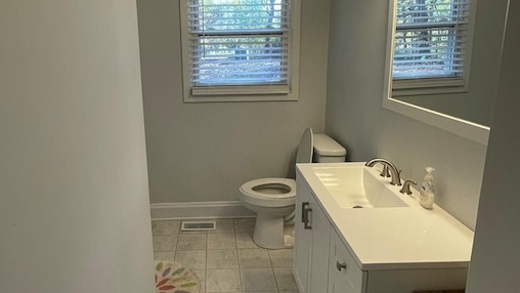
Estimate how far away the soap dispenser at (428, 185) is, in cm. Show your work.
Endpoints: (429, 166), (426, 209)
Physical size ≈ 18.2 cm
Apparent size = sqrt((429 - 426)^2 + (209 - 166)^2) = 43 px
Focal length ≈ 350 px
Distance = focal length * physical size / apparent size = 350 * 18.2 / 43 = 148.1 cm
